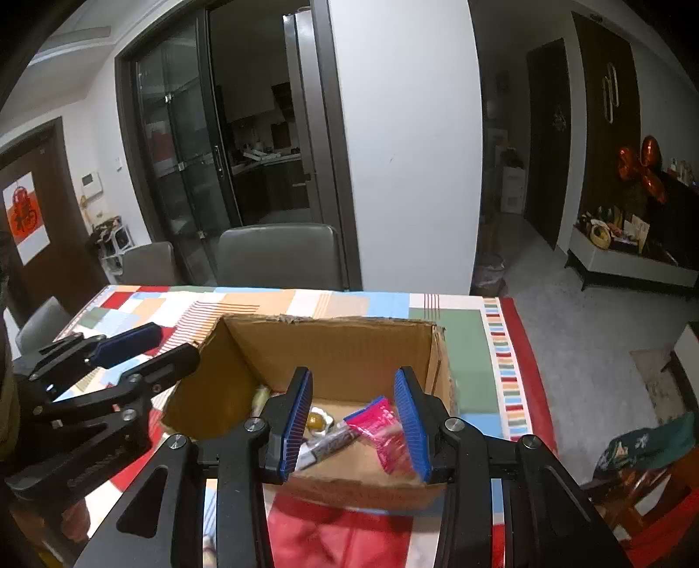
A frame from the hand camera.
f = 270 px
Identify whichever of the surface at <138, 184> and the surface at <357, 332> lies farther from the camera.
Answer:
the surface at <138, 184>
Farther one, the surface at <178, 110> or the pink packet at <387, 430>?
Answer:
the surface at <178, 110>
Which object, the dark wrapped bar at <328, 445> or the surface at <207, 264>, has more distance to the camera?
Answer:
the surface at <207, 264>
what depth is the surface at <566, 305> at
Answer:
approx. 143.4 centimetres
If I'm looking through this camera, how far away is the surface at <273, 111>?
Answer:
approx. 285.8 centimetres
